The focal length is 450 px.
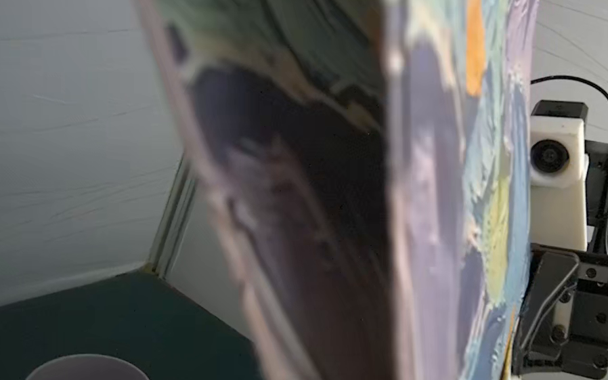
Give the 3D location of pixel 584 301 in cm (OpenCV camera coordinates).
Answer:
(16.4, 6.0, 23.3)

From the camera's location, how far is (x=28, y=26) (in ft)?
1.994

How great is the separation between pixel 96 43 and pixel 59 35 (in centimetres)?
4.6

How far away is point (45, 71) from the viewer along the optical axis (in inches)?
25.34

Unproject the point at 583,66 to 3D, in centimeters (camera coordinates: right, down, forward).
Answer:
(40.2, -17.2, 60.5)

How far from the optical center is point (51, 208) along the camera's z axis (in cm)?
73.0

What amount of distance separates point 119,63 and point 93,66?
0.038 metres

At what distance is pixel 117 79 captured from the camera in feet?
2.384

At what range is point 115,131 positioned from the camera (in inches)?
29.88

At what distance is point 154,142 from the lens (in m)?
0.825

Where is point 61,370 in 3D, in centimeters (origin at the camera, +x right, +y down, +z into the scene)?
(-24.5, 18.2, 54.8)

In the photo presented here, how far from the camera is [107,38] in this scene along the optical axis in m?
0.687

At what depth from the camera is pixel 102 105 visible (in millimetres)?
724

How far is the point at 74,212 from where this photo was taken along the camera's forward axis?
0.760 meters
